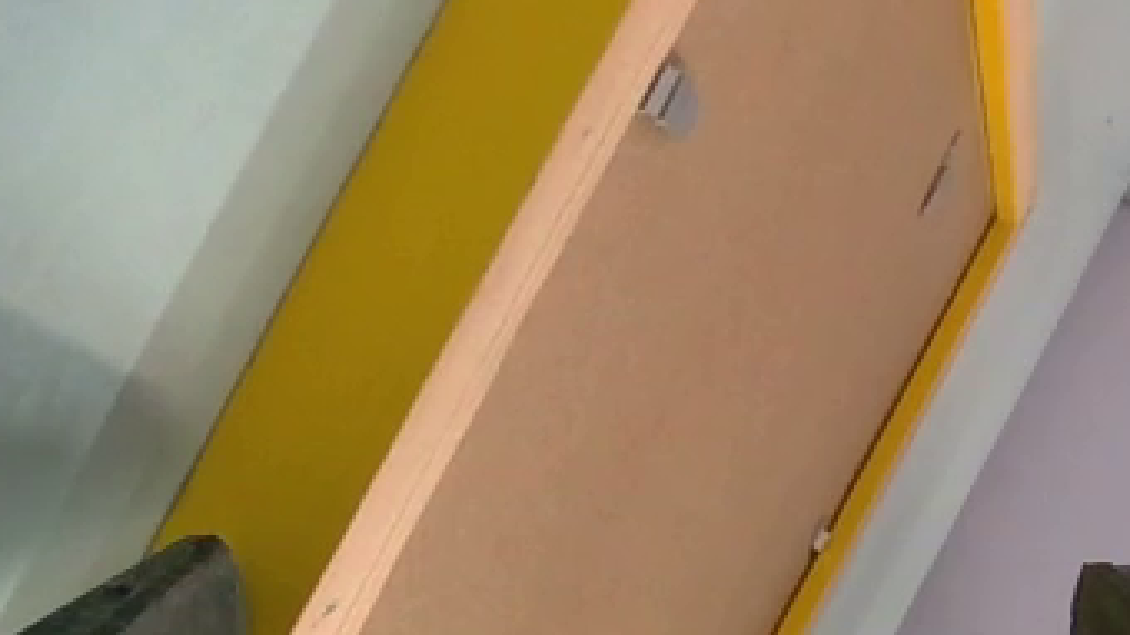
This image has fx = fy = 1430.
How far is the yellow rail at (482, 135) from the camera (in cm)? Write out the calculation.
Real size ≈ 1.8 cm
Edges: (395, 88), (538, 165)
Size in pixels = √((538 - 395)² + (165 - 88)²) = 162 px
Depth = focal length · real size / size in pixels = 1430 · 1.8 / 162 = 15.9 cm
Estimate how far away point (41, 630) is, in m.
0.119
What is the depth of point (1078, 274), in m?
0.895
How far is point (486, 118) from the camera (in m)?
0.156
